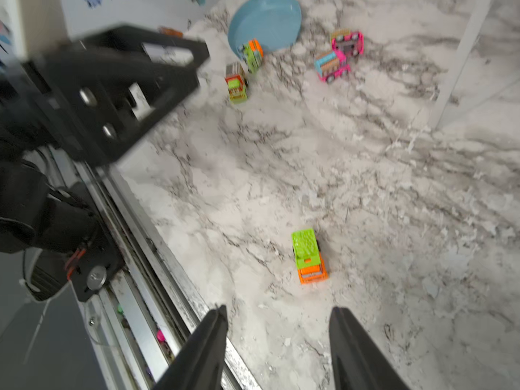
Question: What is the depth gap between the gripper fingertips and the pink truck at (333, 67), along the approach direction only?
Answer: 0.327m

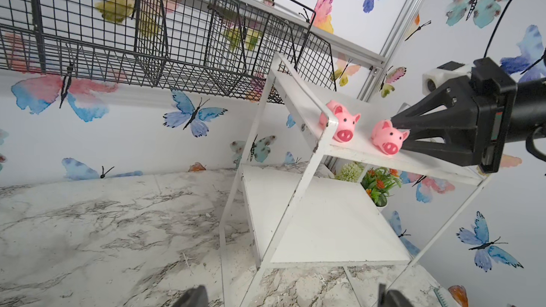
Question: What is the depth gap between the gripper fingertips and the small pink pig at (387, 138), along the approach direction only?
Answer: 0.181m

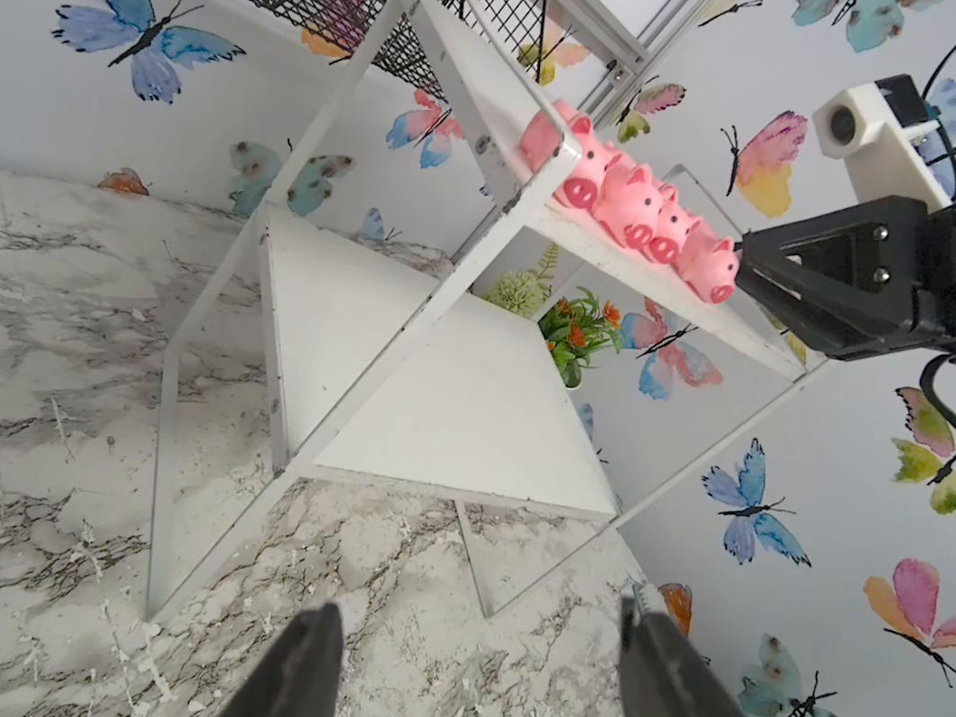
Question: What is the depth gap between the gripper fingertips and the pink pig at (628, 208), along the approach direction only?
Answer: 0.182m

